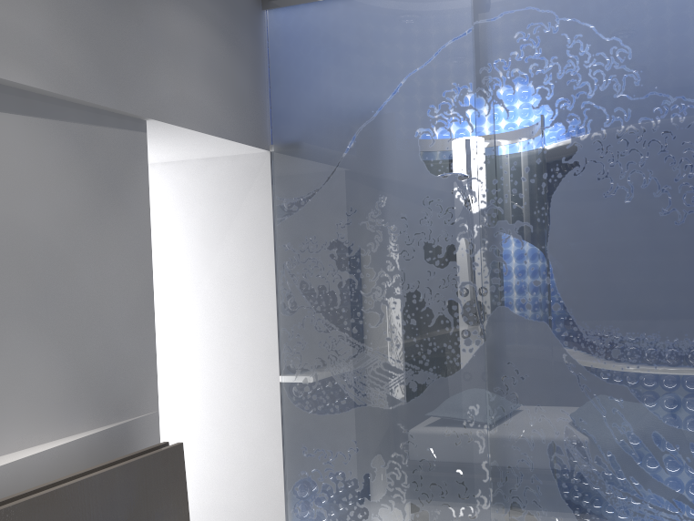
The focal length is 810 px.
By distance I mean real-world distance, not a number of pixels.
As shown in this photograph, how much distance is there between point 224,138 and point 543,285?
1521 millimetres

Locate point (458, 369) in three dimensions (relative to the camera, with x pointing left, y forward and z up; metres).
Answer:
(-0.50, 3.58, -0.49)

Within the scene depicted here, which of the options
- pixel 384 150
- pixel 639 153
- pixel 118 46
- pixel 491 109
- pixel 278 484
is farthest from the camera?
pixel 278 484

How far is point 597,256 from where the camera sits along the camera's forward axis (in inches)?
131

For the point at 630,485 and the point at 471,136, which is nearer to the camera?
the point at 630,485

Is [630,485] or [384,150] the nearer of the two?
[630,485]

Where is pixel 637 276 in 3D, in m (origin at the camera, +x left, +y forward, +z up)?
(-1.19, 3.25, -0.06)

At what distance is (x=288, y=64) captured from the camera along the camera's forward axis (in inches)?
154

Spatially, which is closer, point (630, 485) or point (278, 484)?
point (630, 485)

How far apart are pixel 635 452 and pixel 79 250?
2.29 meters

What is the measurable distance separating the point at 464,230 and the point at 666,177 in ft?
2.84

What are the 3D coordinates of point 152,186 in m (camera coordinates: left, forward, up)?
(1.01, 4.26, 0.39)

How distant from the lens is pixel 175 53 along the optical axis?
3.25 meters

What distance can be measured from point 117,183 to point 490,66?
165 centimetres

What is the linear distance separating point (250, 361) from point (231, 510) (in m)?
0.77

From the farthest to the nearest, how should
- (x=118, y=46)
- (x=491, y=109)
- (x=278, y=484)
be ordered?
(x=278, y=484) > (x=491, y=109) > (x=118, y=46)

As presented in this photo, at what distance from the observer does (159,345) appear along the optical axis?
4242 mm

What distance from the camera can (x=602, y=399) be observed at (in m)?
3.31

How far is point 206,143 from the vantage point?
368 cm

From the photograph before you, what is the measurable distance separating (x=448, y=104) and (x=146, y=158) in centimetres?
135

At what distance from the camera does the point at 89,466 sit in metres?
2.65

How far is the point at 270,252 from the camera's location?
3.98 m

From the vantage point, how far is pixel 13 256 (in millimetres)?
2474
